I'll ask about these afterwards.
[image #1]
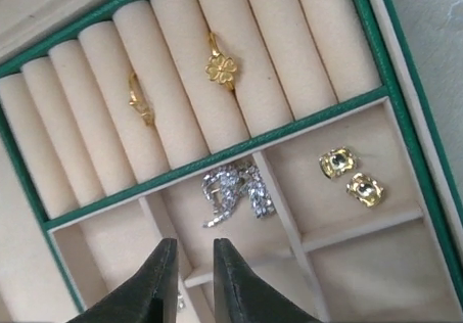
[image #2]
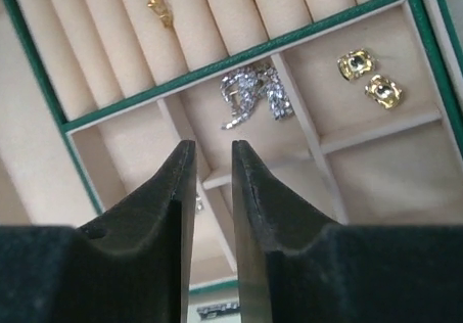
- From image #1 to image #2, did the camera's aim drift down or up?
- down
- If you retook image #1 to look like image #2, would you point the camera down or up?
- down
